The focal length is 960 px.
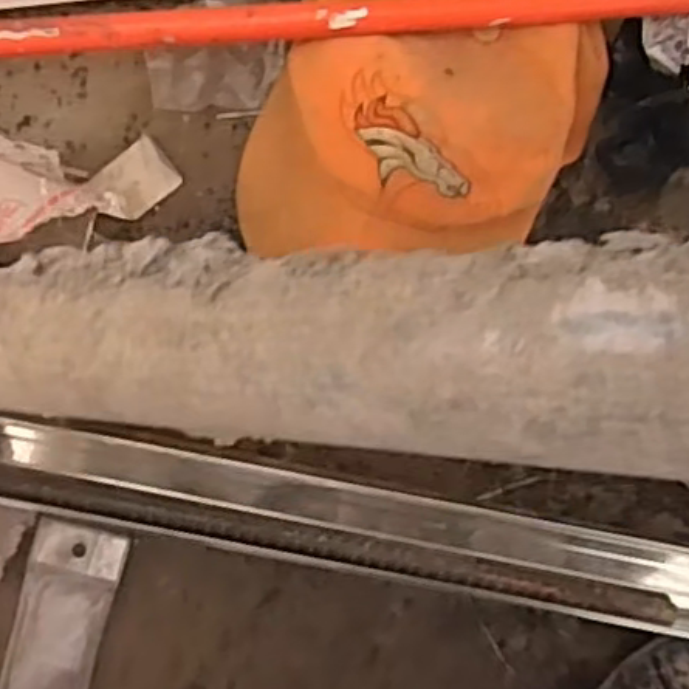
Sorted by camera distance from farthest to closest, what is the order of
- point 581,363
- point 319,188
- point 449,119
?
point 319,188 → point 449,119 → point 581,363

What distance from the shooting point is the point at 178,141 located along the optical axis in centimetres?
58.3

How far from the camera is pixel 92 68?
1.900ft

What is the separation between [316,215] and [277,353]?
0.34m

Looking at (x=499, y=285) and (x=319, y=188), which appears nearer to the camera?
(x=499, y=285)

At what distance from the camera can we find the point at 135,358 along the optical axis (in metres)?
0.27

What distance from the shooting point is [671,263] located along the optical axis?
0.19m

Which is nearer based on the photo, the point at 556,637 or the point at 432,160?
the point at 432,160

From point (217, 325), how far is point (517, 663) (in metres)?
0.42

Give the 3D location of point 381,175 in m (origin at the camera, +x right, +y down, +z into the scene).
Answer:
(0.021, -0.096, 0.533)

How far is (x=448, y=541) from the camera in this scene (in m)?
0.55

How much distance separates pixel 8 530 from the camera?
22.60 inches

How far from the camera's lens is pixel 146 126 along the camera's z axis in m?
0.58

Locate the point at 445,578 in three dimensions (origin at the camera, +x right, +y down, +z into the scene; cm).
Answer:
(5.7, 13.0, 55.7)

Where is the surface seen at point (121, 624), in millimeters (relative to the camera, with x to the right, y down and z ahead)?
(-130, 161, 590)

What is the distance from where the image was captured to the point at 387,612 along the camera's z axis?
593 mm

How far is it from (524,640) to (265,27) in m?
0.39

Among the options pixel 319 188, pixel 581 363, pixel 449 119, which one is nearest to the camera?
pixel 581 363

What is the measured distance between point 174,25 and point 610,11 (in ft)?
0.82

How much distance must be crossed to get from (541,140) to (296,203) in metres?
0.15

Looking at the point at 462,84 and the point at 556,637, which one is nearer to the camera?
the point at 462,84

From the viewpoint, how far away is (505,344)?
0.652 feet

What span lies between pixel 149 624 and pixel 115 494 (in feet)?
0.29
